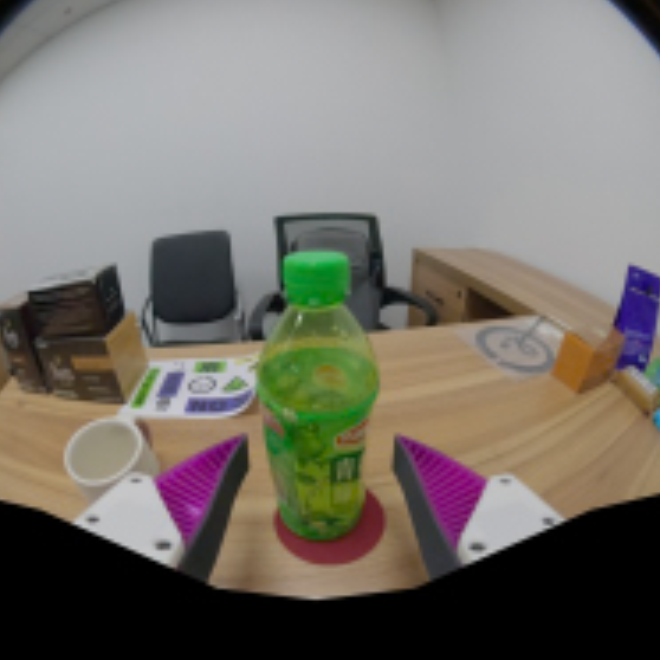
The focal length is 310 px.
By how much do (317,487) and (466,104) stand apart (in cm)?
181.3

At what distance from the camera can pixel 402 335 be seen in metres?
0.523

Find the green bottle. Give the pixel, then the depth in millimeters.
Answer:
[321,409], 135 millimeters

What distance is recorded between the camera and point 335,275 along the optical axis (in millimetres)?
130

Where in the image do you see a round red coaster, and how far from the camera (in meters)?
(328, 551), 0.186 meters

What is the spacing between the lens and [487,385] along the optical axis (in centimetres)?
37.8

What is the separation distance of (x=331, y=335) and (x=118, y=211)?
1.653m

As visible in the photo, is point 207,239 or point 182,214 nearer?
point 207,239

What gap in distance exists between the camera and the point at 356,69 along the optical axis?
3.798 feet

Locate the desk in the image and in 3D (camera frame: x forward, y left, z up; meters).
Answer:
[487,413], at (0.327, -0.189, -0.101)

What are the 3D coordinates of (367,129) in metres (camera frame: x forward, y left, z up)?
(1.322, -0.199, 1.008)

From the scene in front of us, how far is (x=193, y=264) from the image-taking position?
3.878ft

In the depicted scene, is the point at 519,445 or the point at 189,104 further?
the point at 189,104

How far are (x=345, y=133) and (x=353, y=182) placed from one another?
266 mm

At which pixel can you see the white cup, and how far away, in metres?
(104, 452), 0.199 metres

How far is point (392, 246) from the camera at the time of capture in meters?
1.613

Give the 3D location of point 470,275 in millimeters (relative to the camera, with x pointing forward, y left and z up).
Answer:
(878, -434, 165)

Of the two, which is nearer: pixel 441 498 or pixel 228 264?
pixel 441 498

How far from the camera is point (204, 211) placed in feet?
4.410

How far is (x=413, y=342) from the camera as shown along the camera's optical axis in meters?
0.497

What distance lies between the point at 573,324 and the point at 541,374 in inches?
11.30
